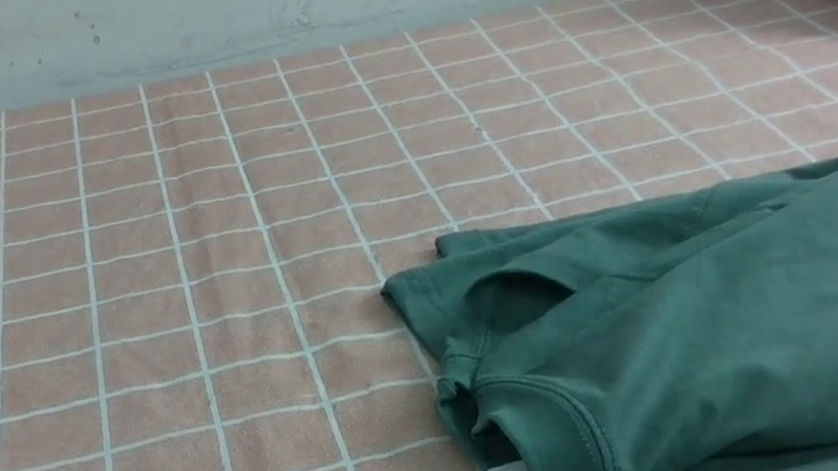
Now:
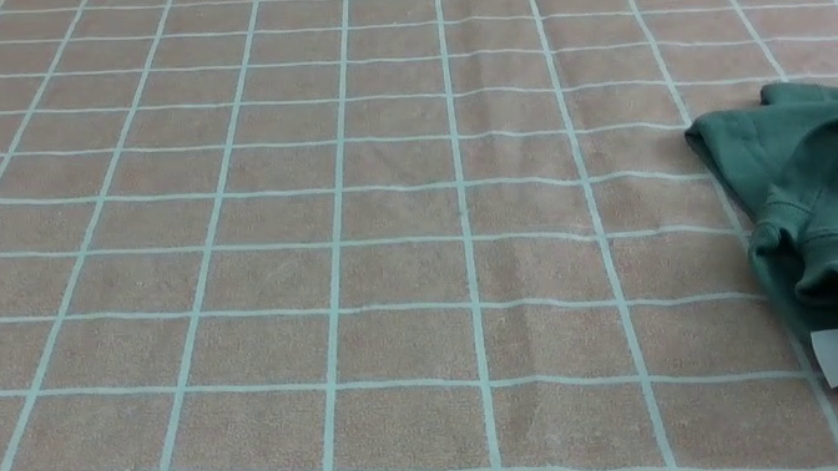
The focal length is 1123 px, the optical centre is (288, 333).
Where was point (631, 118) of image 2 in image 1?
[337, 284]
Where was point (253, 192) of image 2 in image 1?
[27, 413]
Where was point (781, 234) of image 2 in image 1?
[456, 386]
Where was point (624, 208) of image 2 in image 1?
[341, 373]
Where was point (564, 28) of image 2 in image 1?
[273, 201]
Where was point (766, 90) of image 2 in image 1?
[439, 241]
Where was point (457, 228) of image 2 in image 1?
[208, 417]
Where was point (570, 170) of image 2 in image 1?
[294, 342]
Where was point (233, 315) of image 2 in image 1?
out of view
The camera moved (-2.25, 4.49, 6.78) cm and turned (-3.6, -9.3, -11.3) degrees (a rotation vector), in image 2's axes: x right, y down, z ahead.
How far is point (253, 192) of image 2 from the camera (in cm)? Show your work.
In image 1: (27, 413)
Lens distortion: small
Corrected for the turn = (27, 413) rotated by (3.6, 9.3, 11.3) degrees = (209, 308)
Shift in y = 308 - 192 = 116 px
Pixels from centre = 308 - 333 = -25 px
Depth = (focal length * move down - pixels from centre * move ahead) / shift = (1123 * 4.49 - (-25) * 6.78) / 116 = (5042.27 - (-169.5)) / 116 = 5211.77 / 116 = 44.9 cm
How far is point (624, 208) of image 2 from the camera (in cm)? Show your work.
In image 1: (341, 373)
Lens distortion: small
Corrected for the turn = (341, 373) rotated by (3.6, 9.3, 11.3) degrees = (523, 331)
Shift in y = 331 - 208 = 123 px
Pixels from centre = 331 - 333 = -2 px
Depth = (focal length * move down - pixels from centre * move ahead) / shift = (1123 * 4.49 - (-2) * 6.78) / 123 = (5042.27 - (-13.56)) / 123 = 5055.83 / 123 = 41.1 cm
